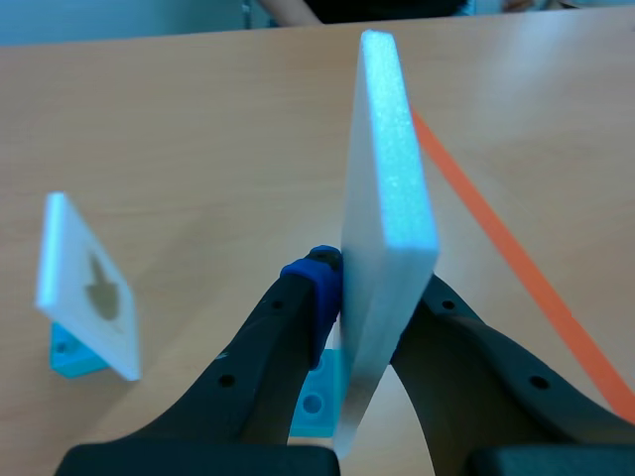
The blue stand at (316, 405) and the white foam card at (389, 198): distance? Answer: approx. 0.103 meters
distance camera the spot at pixel (231, 373) Answer: approx. 0.068 meters
What's the range from the camera to the blue stand at (316, 405)? Answer: approx. 0.137 meters
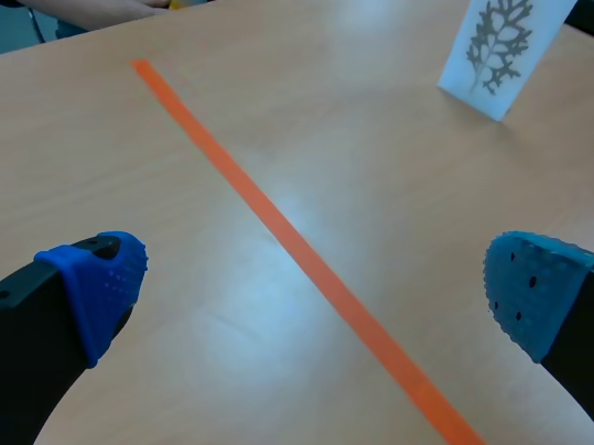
The grey-green feathery leaf at (498, 38) and the spot at pixel (151, 319): distance? Answer: approx. 0.440 meters
distance camera the grey-green feathery leaf at (498, 38) Answer: approx. 0.461 meters
What's the range from the camera to the spot at pixel (83, 35)? Answer: approx. 0.545 meters
